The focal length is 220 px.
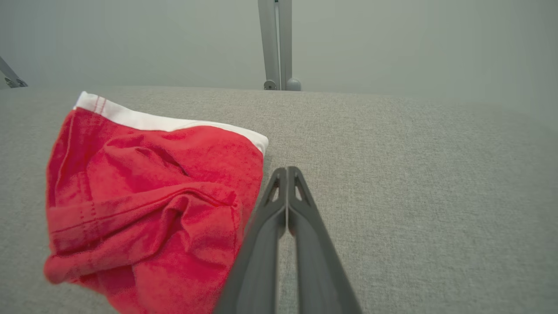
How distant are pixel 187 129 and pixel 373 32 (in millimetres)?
506

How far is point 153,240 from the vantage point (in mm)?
110

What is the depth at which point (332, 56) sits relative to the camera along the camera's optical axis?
541mm

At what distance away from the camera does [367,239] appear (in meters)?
0.15

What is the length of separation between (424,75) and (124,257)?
0.67 meters

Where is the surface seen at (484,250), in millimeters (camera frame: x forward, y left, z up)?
(147, -149, -69)

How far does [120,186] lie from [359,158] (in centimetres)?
19.5

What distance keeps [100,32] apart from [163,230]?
2.488 ft

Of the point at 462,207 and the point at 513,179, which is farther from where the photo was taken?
the point at 513,179

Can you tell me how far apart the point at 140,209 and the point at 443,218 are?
0.689 ft

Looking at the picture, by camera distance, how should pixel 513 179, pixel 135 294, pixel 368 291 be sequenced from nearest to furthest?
pixel 135 294
pixel 368 291
pixel 513 179

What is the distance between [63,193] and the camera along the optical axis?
12.8 centimetres

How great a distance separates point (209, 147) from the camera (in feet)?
0.50

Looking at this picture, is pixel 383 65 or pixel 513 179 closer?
pixel 513 179

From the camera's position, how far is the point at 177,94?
1.054ft

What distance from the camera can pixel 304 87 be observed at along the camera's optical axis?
61.8cm

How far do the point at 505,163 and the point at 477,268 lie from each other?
13.5cm

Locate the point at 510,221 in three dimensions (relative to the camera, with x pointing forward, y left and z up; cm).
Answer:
(16.2, -18.6, -5.4)

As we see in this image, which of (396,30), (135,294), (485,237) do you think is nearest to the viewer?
(135,294)

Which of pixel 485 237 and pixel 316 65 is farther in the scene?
pixel 316 65

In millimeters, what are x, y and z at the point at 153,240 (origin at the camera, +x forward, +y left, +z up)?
(110, 65, -45)

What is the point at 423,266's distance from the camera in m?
0.14

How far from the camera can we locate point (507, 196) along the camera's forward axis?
0.18 metres
